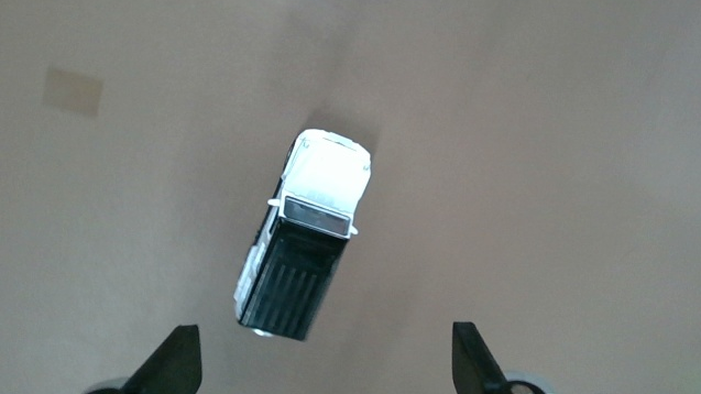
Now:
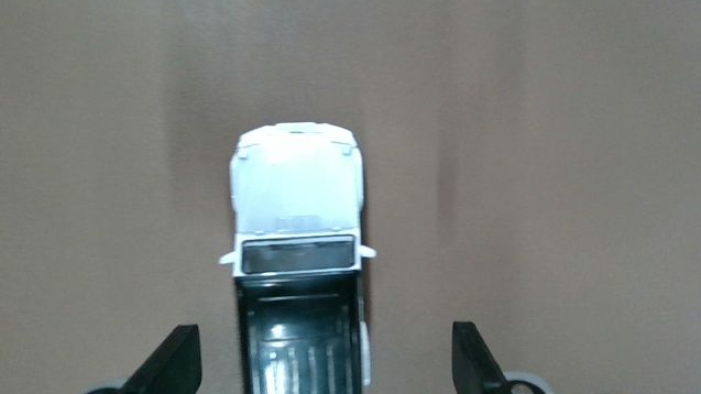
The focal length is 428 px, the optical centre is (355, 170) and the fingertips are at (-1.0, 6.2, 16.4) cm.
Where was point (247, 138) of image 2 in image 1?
[310, 133]
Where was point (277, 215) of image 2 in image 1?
[311, 188]
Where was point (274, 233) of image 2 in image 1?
[305, 198]
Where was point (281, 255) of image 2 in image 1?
[305, 213]
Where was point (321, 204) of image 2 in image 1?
[338, 192]
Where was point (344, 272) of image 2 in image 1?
[340, 237]
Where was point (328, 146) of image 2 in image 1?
[355, 159]
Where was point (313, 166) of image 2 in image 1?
[342, 167]
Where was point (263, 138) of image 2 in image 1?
[319, 138]
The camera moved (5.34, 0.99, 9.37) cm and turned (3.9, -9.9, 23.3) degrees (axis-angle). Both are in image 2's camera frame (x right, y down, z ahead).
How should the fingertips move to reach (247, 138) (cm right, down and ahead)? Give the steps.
Match in image 1: (310, 133)
Lens distortion: small
Without the rotation = (310, 133) rotated by (-3.9, 9.9, -23.3) degrees = (377, 167)
Parallax in x = 377 - 247 = 130 px
Pixels from centre = 377 - 355 = 22 px
Depth = (focal length * move right - pixels from centre * move ahead) / parallax = (428 * 5.34 - 22 * 9.37) / 130 = (2285.52 - 206.14) / 130 = 2079.38 / 130 = 16.0 cm
Right of the camera = (x - centre x) * depth / focal length = (247 - 355) * 16.0 / 428 = -4.0 cm
Down from the camera = (y - centre y) * depth / focal length = (138 - 170) * 16.0 / 428 = -1.2 cm
From the fingertips = (right, down, depth) - fingertips = (-4.0, -1.2, 16.0) - (-1.0, 6.2, 16.4) = (-3.0, -7.4, -0.4) cm
Would the fingertips close on that exact spot? no
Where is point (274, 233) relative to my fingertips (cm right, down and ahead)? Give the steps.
Match in image 1: (305, 198)
Lens distortion: small
Without the rotation = (305, 198) rotated by (-3.9, 9.9, -23.3) degrees = (398, 229)
Parallax in x = 398 - 274 = 124 px
Pixels from centre = 398 - 355 = 43 px
Depth = (focal length * move right - pixels from centre * move ahead) / parallax = (428 * 5.34 - 43 * 9.37) / 124 = (2285.52 - 402.91) / 124 = 1882.61 / 124 = 15.2 cm
Right of the camera = (x - centre x) * depth / focal length = (274 - 355) * 15.2 / 428 = -2.9 cm
Down from the camera = (y - centre y) * depth / focal length = (233 - 170) * 15.2 / 428 = 2.2 cm
From the fingertips = (right, down, depth) - fingertips = (-2.9, 2.2, 15.2) - (-1.0, 6.2, 16.4) = (-1.9, -4.0, -1.2) cm
Would the fingertips close on that exact spot? no
